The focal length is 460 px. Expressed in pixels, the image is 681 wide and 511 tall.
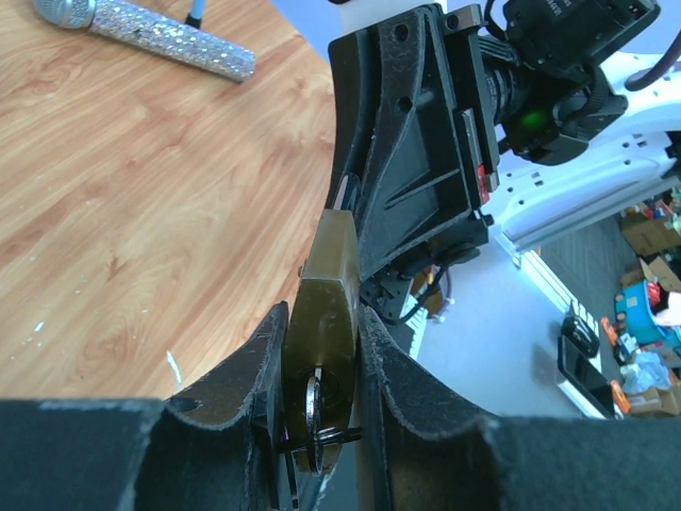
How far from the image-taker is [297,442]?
9.9 centimetres

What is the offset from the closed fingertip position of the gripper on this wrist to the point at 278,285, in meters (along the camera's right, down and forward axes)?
(-0.060, 0.013, 0.337)

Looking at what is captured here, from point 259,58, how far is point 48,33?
0.265 meters

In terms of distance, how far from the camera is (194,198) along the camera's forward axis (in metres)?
0.463

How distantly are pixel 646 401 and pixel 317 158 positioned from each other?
10.764 ft

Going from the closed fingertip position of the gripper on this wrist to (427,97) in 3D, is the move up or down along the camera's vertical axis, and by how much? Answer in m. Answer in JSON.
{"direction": "up", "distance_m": 0.093}

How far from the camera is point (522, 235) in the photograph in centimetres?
86.2

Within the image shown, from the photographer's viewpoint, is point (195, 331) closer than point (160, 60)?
Yes

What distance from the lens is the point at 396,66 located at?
21.0cm

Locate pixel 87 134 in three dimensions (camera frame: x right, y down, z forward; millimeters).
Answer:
(-233, -111, 415)

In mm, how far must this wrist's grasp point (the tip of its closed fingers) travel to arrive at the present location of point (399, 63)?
126

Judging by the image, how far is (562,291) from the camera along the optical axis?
954mm

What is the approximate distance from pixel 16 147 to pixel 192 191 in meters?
0.152

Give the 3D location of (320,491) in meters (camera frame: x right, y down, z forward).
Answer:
(-0.018, 0.212, 0.409)

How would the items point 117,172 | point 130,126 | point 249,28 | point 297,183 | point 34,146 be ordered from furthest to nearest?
1. point 249,28
2. point 297,183
3. point 130,126
4. point 117,172
5. point 34,146

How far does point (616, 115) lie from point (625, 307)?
3.786 metres

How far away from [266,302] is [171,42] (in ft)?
0.982

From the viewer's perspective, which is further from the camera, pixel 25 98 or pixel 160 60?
pixel 160 60

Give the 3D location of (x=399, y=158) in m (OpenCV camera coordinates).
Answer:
(0.027, -0.046, 0.218)

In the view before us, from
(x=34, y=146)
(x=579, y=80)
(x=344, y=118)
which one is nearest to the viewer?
(x=344, y=118)

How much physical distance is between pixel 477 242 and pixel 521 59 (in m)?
0.275

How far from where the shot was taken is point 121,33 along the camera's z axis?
46.0cm

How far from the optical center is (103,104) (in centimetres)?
43.8

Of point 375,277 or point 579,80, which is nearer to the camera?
point 579,80

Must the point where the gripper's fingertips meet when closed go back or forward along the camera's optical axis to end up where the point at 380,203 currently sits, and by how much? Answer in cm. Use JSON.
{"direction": "forward", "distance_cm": 5.9}

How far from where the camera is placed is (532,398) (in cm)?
71.6

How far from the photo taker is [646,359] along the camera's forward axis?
10.413ft
